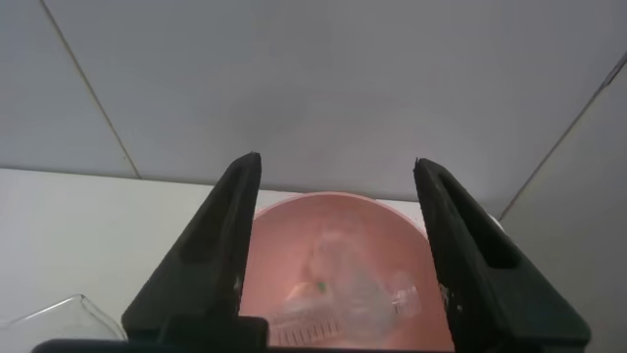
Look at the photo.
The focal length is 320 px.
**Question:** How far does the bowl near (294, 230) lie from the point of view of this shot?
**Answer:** 25.5 centimeters

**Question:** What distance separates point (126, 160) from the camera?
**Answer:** 33.3 centimeters

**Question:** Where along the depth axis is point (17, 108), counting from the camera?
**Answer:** 29.4 centimeters

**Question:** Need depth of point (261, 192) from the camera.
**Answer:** 34.1 centimeters

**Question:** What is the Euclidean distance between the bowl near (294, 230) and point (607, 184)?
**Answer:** 26.3 centimeters

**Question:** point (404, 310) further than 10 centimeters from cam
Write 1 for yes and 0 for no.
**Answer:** 1

